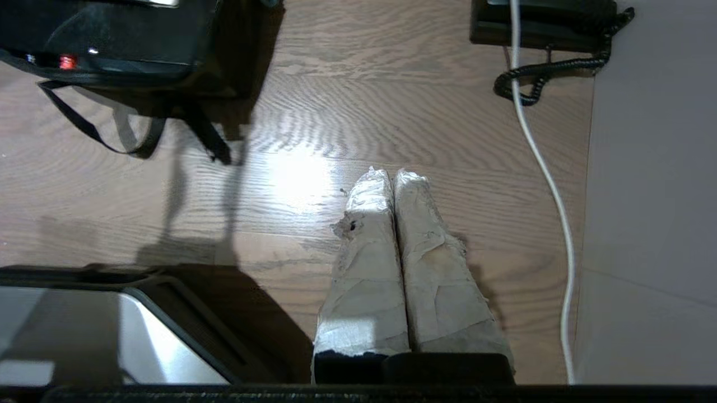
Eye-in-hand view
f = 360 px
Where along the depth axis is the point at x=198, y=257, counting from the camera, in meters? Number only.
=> 0.590
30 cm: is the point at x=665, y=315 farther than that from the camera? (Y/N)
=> Y.
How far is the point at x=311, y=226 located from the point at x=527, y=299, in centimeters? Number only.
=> 37.3
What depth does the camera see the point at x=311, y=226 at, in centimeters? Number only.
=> 58.9
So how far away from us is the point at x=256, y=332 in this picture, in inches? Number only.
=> 23.2
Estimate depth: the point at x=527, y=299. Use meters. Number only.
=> 0.592
